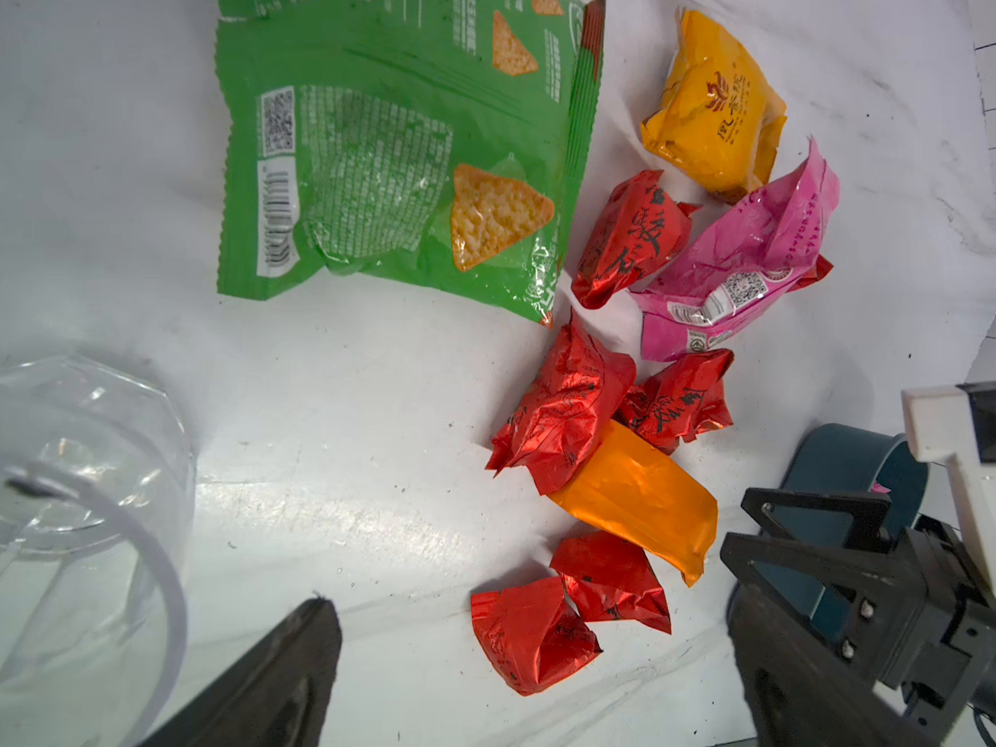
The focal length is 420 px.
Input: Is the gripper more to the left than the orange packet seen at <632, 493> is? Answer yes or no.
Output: yes
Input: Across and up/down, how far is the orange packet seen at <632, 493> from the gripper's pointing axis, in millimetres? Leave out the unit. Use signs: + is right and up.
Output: [66, -75]
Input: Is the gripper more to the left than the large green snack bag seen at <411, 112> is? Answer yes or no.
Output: no
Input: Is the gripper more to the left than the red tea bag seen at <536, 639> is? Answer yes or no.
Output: yes
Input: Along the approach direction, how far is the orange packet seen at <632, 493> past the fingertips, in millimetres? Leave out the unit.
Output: 119
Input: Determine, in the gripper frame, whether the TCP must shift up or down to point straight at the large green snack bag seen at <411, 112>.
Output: up
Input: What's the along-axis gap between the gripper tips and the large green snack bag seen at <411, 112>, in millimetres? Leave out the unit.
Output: 81
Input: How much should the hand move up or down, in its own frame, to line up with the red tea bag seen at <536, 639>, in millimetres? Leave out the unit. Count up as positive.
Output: -136
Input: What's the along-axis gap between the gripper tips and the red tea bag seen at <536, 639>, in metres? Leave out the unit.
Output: 0.079
